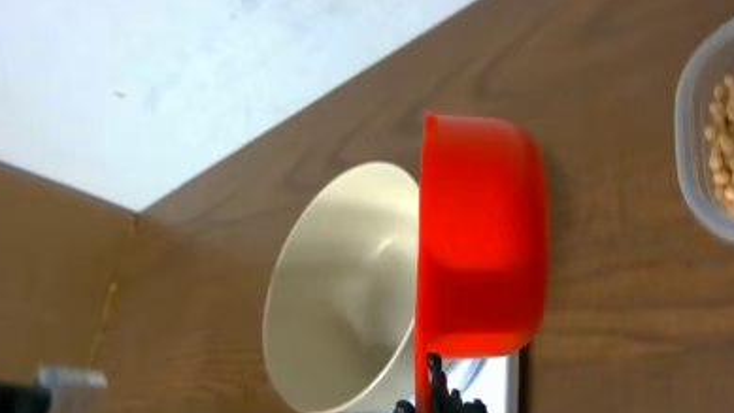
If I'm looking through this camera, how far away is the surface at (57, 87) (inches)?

32.0

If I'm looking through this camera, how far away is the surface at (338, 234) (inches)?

18.2

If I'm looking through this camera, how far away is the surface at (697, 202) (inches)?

10.3

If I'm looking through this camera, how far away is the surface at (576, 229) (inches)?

15.4

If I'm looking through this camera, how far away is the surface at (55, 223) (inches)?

41.3

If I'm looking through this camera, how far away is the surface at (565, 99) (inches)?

17.5

